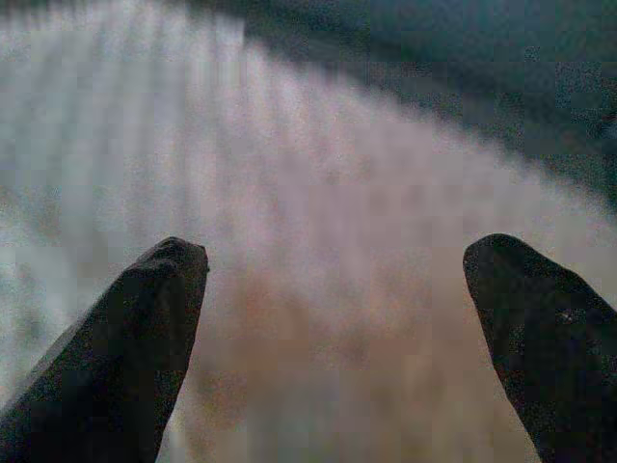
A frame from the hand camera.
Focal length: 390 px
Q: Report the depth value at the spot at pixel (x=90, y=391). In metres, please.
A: 0.055 metres
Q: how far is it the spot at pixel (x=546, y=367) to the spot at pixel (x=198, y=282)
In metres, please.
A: 0.076 metres
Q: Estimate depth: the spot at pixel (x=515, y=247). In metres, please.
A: 0.089 metres
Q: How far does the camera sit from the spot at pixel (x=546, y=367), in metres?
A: 0.072 metres
